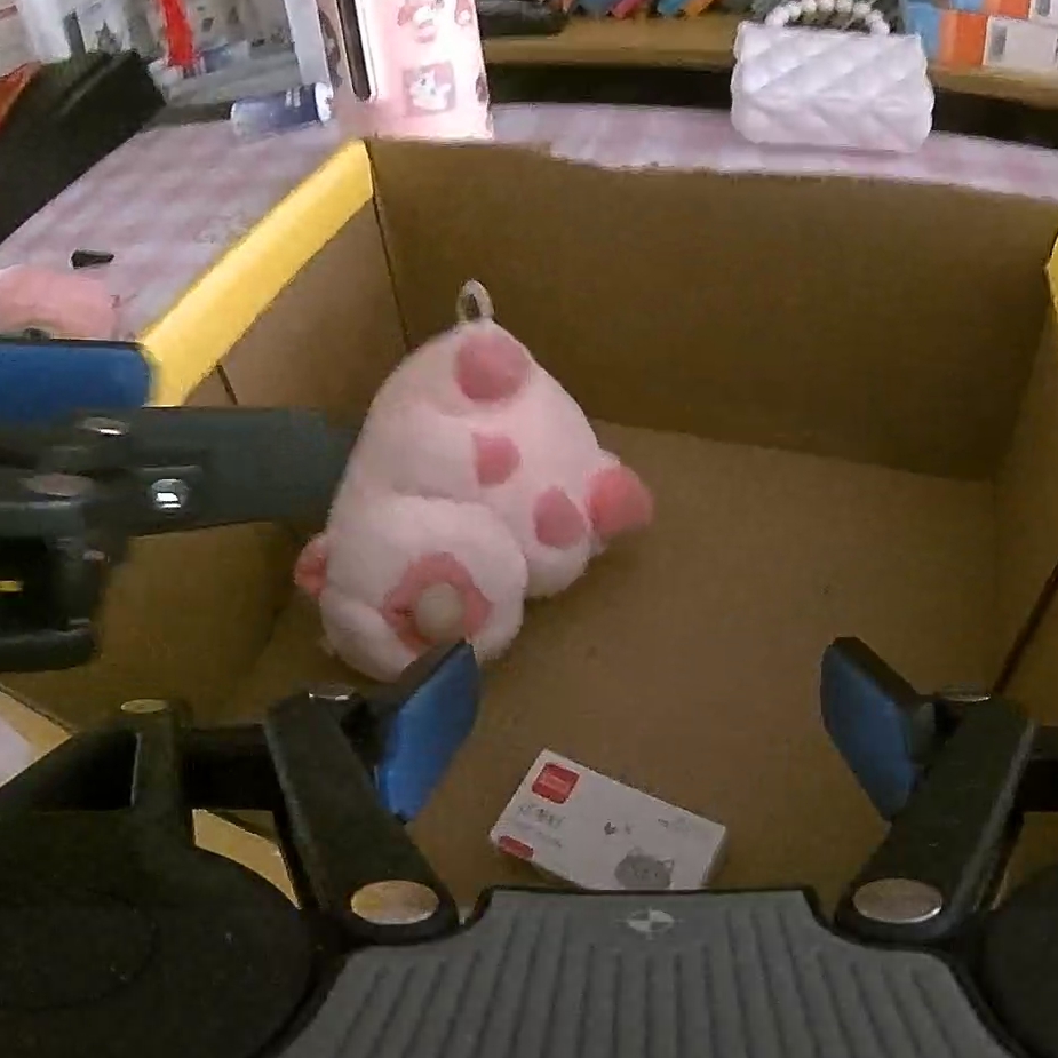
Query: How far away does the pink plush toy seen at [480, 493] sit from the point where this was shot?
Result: 215 mm.
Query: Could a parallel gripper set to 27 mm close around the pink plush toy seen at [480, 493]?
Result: Nope.
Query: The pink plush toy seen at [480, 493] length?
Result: 89 mm.
